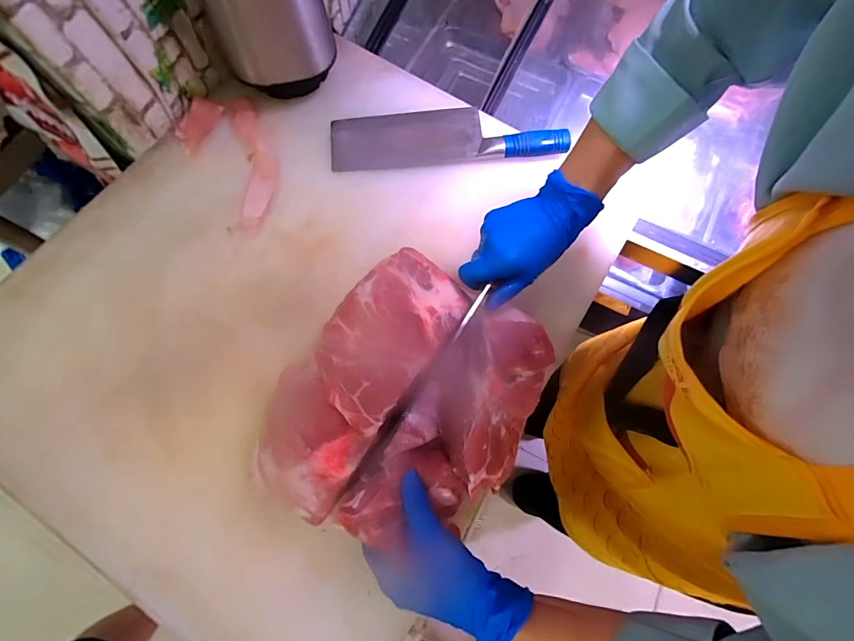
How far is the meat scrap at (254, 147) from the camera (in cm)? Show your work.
Edges: (193, 99), (267, 213)
Physical span ≈ 18.1 cm
Span in the image = √((267 − 193)² + (213 − 99)²) = 136 px
Focal length ≈ 380 px
Depth = focal length × physical span ÷ span in the image = 380 × 18.1 ÷ 136 = 50.6 cm
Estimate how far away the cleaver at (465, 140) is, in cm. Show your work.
Edges: (331, 150), (567, 129)
Physical span ≈ 31.8 cm
Span in the image = √((567 − 331)² + (150 − 129)²) = 237 px
Depth = focal length × physical span ÷ span in the image = 380 × 31.8 ÷ 237 = 51.0 cm
